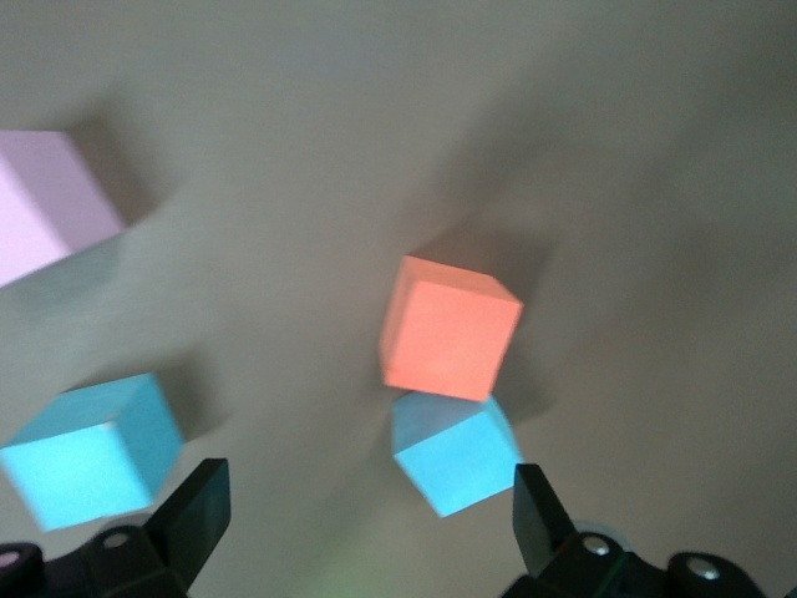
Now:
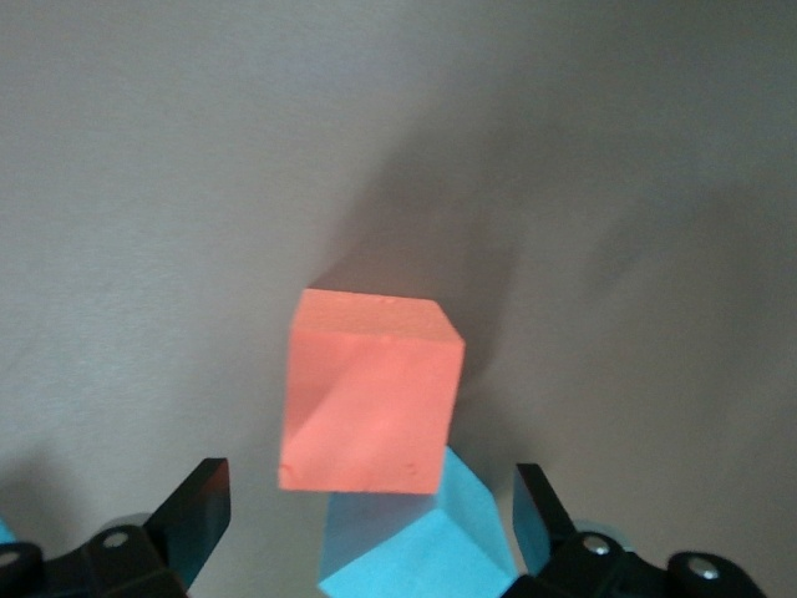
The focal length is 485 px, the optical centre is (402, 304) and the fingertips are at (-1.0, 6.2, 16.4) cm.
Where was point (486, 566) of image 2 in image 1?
[509, 455]
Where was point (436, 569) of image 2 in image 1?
[476, 453]
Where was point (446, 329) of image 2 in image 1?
[507, 294]
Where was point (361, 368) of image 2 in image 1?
[451, 310]
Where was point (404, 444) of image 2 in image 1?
[470, 364]
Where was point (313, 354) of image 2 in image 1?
[420, 295]
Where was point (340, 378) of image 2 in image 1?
[435, 314]
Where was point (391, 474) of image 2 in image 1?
[459, 383]
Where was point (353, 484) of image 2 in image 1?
[433, 387]
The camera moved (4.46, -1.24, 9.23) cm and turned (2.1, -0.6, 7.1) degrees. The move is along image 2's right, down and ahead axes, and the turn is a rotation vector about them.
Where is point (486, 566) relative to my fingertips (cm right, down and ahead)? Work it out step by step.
In image 1: (509, 455)
Lens distortion: small
Corrected for the turn = (509, 455) rotated by (-2.1, 0.6, -7.1) degrees = (535, 460)
Parallax in y = 460 − 566 = -106 px
Pixels from centre = 460 − 304 = 156 px
Depth = (focal length × move down − pixels from centre × move ahead) / parallax = (485 × (-1.24) − 156 × 9.23) / (-106) = (-601.4 − 1439.88) / (-106) = -2041.28 / (-106) = 19.3 cm
Right of the camera = (x − centre x) × depth / focal length = (486 − 402) × 19.3 / 485 = 3.3 cm
Down from the camera = (y − centre y) × depth / focal length = (566 − 304) × 19.3 / 485 = 10.4 cm
From the fingertips = (right, down, depth) − fingertips = (3.3, 10.4, 19.3) − (-1.0, 6.2, 16.4) = (4.3, 4.2, 2.9) cm
Between the fingers? no
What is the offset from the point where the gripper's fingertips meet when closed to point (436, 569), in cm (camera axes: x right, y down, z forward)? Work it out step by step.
In image 1: (476, 453)
Lens distortion: small
Corrected for the turn = (476, 453) rotated by (-2.1, 0.6, -7.1) degrees = (501, 462)
Parallax in y = 462 − 569 = -107 px
Pixels from centre = 462 − 304 = 158 px
Depth = (focal length × move down − pixels from centre × move ahead) / parallax = (485 × (-1.24) − 158 × 9.23) / (-107) = (-601.4 − 1458.34) / (-107) = -2059.74 / (-107) = 19.2 cm
Right of the camera ≈ 1.4 cm
Down from the camera ≈ 10.6 cm
From the fingertips = (right, down, depth) − fingertips = (1.4, 10.6, 19.2) − (-1.0, 6.2, 16.4) = (2.4, 4.4, 2.8) cm
Between the fingers? no
